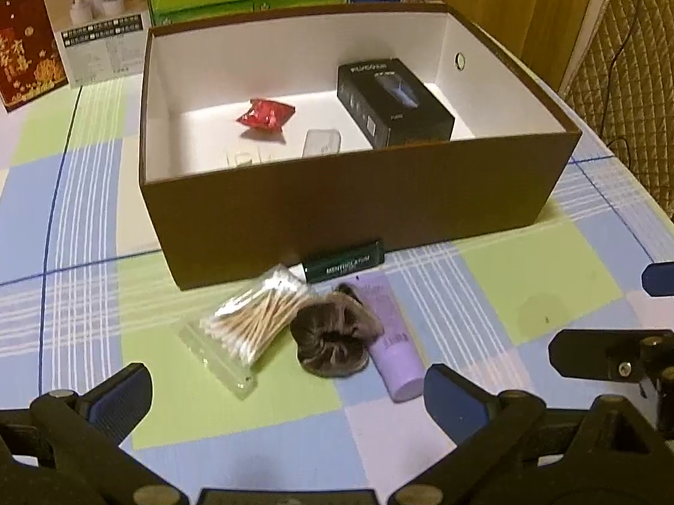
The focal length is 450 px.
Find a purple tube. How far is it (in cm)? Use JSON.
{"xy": [394, 341], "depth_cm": 29.3}
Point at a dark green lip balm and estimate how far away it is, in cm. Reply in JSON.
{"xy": [344, 261], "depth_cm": 34.9}
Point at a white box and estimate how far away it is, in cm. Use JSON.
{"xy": [94, 29], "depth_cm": 47.5}
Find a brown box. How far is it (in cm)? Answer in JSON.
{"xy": [358, 203], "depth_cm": 30.9}
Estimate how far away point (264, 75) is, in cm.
46.9
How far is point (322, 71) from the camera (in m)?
0.48
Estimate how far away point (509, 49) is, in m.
0.84
